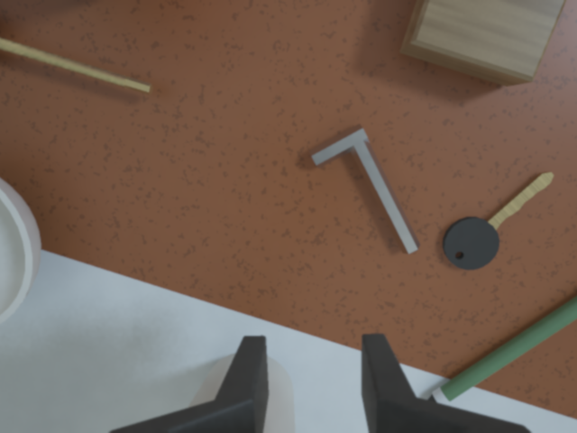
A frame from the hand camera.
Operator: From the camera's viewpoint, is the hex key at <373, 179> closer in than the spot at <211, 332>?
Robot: yes
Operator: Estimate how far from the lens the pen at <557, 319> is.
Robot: 182 mm
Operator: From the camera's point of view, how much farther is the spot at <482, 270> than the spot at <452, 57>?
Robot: 40 mm
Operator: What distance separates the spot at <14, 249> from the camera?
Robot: 198 mm
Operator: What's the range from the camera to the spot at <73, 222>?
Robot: 197 mm
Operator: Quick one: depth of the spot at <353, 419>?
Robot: 212 mm
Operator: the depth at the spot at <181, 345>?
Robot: 209 mm
